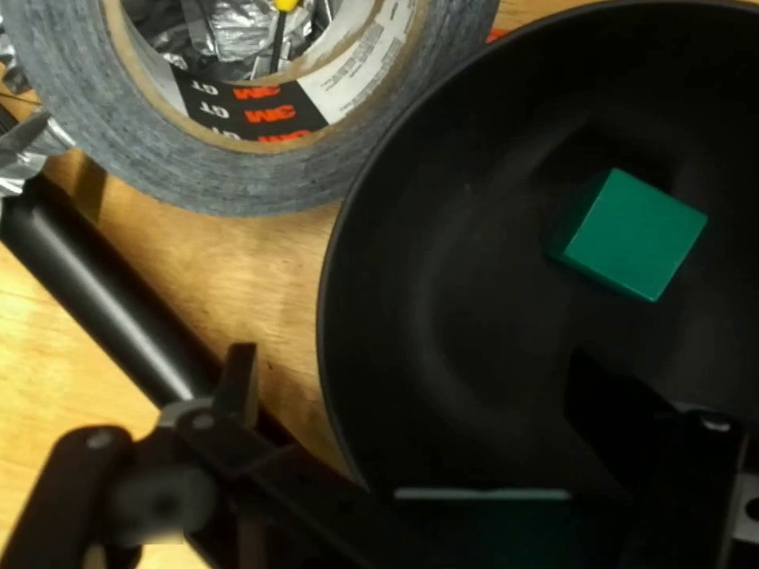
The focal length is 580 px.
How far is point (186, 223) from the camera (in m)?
0.235
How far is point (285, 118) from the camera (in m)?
0.180
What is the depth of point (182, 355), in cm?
19.8
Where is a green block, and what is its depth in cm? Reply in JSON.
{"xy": [629, 230], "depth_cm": 18.7}
